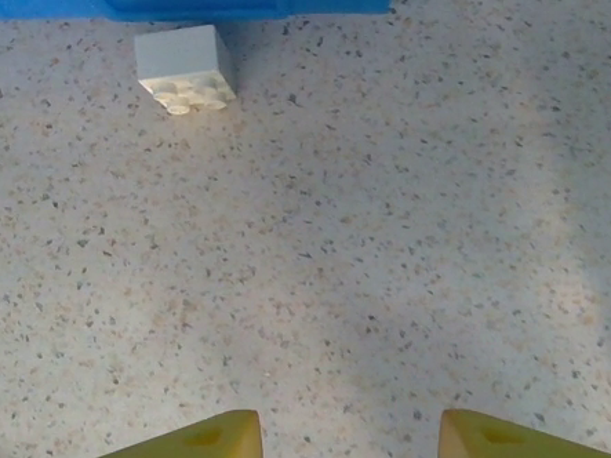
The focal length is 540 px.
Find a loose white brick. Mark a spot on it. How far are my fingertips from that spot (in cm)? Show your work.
Where the fingertips would meet: pixel (349, 437), depth ≈ 9.3 cm
Loose white brick: pixel (184, 68), depth ≈ 20.5 cm
Forward = object depth - fingertip depth = 20.5 - 9.3 = 11.2 cm
Right of the fingertips ≈ -6.1 cm
Down from the fingertips ≈ -9.9 cm
Distance = √(forward² + right² + down²) = √(11.2² + (-6.1)² + (-9.9)²) = 16.1 cm
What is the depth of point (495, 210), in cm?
22.9
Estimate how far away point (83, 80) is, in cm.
23.9
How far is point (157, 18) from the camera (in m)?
0.215
